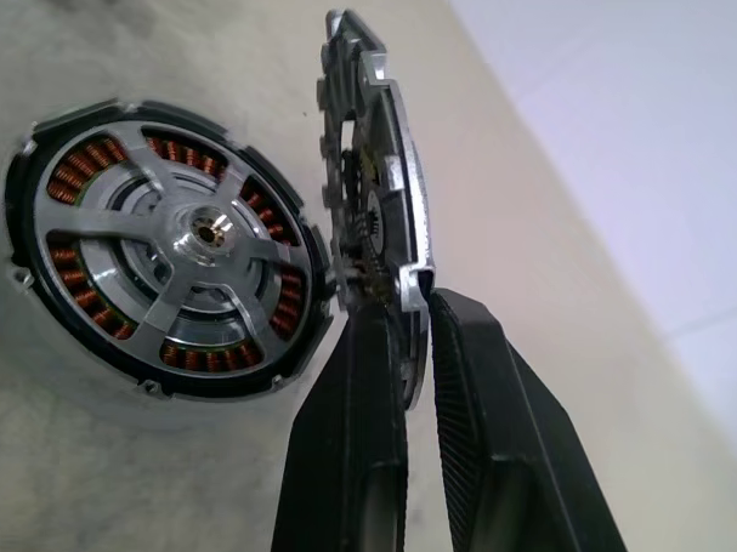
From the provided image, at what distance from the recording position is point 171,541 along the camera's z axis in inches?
4.77

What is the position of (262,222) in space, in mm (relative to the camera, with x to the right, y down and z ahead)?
(-34, -17, 153)

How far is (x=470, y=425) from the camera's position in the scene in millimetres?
63

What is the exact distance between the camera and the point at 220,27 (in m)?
0.233

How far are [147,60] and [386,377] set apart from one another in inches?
7.24

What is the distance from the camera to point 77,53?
0.557ft

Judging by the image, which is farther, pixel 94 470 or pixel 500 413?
pixel 94 470

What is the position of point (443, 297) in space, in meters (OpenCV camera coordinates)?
(0.014, 0.004, 0.088)

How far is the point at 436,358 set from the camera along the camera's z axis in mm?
84

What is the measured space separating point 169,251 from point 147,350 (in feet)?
0.085

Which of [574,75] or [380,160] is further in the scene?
[574,75]

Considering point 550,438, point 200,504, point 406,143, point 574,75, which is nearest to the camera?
point 550,438

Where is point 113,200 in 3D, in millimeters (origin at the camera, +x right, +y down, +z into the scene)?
(-66, -19, 122)

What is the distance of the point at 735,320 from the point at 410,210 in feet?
2.186

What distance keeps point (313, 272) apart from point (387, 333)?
8.0 cm

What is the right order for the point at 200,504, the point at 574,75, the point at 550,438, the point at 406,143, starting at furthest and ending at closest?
the point at 574,75 > the point at 200,504 > the point at 406,143 > the point at 550,438

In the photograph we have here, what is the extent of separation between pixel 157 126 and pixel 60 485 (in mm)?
98

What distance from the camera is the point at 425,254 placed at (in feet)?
0.295

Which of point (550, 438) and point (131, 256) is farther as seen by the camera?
point (131, 256)

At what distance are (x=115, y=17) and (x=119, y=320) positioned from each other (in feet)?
0.476

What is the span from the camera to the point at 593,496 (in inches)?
2.29

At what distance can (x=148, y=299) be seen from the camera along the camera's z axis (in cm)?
12.1

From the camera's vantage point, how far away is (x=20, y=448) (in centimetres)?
11.1
